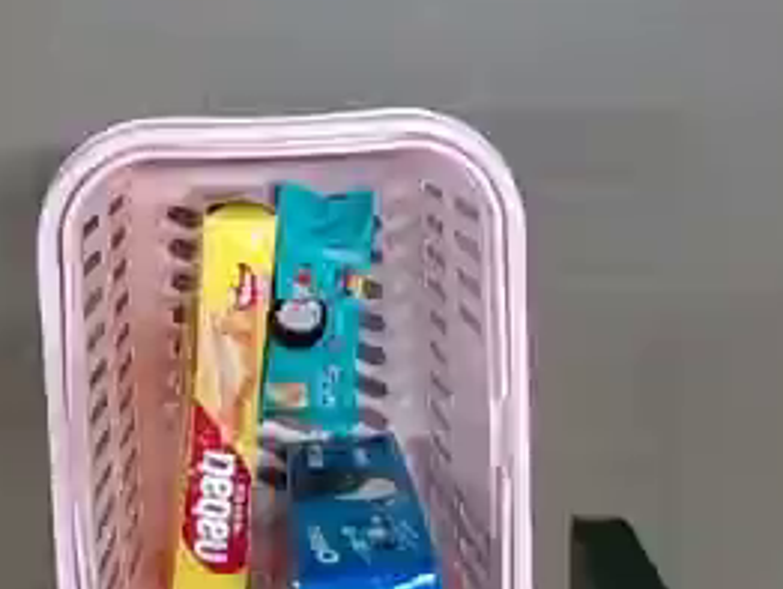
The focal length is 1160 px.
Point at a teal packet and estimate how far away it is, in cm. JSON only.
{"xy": [321, 297], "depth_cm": 59.2}
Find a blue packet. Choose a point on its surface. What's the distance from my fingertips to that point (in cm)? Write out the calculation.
Where the fingertips would meet: pixel (239, 530), depth ≈ 15.6 cm
Blue packet: pixel (372, 572), depth ≈ 46.7 cm
Forward = object depth − fingertip depth = 46.7 − 15.6 = 31.1 cm
Right of the fingertips ≈ 3.6 cm
Down from the fingertips ≈ 12.6 cm
Total distance = √(forward² + right² + down²) = √(31.1² + 3.6² + 12.6²) = 33.7 cm
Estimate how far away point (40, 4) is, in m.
0.61
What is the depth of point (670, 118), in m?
0.63
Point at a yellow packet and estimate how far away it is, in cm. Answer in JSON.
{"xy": [225, 420], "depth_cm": 53.2}
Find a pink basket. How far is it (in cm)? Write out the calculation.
Pixel: (79, 449)
Edges: (52, 449), (530, 432)
Span in the image = √((530 − 52)² + (449 − 432)²) = 478 px
Real span ≈ 19.8 cm
Depth = focal length × real span ÷ span in the image = 1160 × 19.8 ÷ 478 = 48.1 cm
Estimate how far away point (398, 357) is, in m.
0.63
